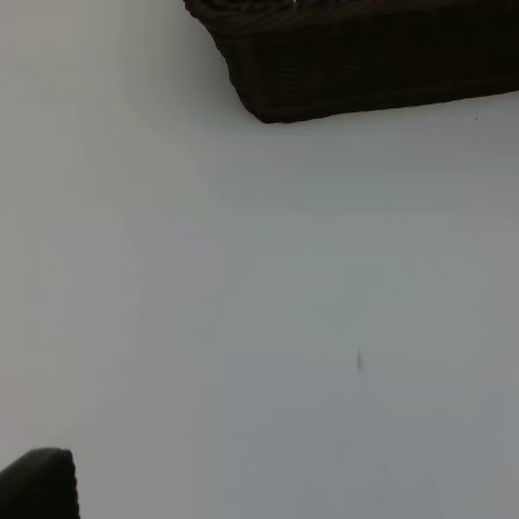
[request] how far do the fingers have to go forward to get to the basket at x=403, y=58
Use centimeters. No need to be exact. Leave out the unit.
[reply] 41
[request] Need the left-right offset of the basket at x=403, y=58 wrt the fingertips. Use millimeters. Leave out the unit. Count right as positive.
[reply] 59
